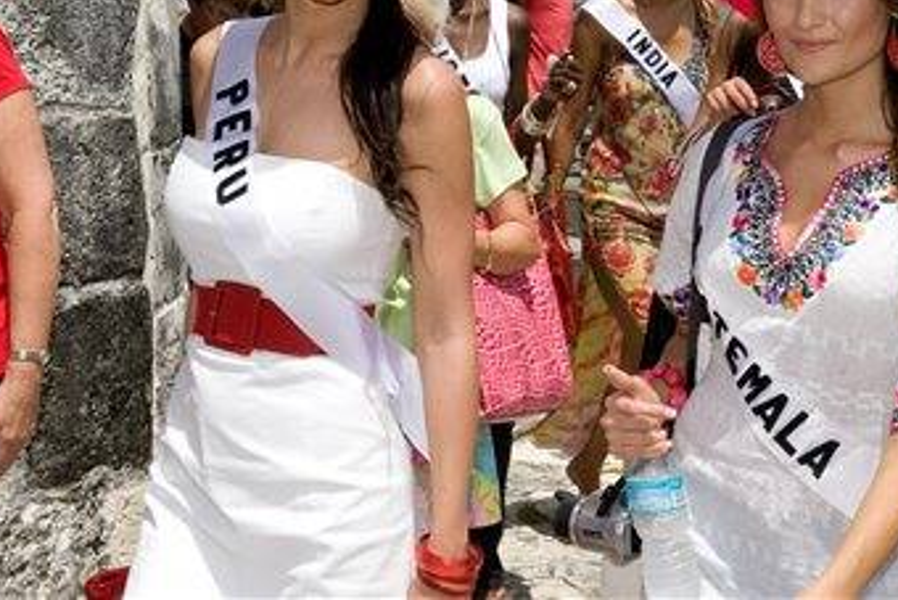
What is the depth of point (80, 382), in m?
3.586
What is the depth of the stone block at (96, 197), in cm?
355.9
